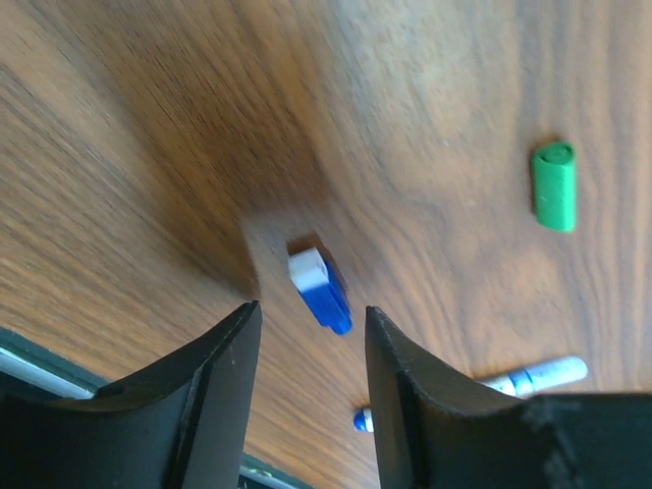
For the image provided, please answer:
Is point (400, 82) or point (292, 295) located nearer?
point (400, 82)

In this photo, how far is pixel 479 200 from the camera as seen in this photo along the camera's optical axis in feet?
0.452

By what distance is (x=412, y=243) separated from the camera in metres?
0.147

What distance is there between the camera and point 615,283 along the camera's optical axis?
0.187 meters

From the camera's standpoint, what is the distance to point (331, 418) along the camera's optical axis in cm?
23.6

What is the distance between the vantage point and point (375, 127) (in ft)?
0.370

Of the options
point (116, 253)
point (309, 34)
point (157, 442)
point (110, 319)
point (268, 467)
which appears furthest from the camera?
point (268, 467)

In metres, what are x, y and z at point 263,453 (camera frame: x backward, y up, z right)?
(-0.256, -0.133, -0.045)

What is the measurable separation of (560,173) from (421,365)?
0.257 feet

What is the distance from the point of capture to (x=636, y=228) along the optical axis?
16.1 centimetres

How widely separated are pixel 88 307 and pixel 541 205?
16.5 cm

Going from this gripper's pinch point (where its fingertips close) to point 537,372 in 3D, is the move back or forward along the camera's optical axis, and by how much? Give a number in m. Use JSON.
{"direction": "forward", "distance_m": 0.078}

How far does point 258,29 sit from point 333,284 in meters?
0.083

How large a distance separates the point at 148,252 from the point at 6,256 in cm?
4.2

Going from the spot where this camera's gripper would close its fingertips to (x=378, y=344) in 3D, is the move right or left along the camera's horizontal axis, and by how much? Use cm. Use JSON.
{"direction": "right", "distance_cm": 2.0}

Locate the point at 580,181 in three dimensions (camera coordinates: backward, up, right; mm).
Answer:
(-139, 23, 88)

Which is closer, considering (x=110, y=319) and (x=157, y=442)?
(x=157, y=442)

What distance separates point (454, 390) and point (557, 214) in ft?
0.295

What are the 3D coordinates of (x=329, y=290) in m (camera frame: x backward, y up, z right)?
(-0.140, -0.015, -0.001)

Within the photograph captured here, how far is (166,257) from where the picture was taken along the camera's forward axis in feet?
0.435

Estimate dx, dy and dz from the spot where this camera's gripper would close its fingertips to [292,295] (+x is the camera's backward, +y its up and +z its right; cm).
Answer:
(-0.7, 0.6, -0.7)

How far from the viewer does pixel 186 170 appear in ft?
0.369

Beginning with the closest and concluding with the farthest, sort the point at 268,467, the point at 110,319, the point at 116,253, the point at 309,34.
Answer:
the point at 309,34, the point at 116,253, the point at 110,319, the point at 268,467

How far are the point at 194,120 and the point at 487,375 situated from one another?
0.208 metres

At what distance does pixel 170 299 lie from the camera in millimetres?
146

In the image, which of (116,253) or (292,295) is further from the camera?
(292,295)

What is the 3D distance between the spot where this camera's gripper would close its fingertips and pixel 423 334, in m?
0.068
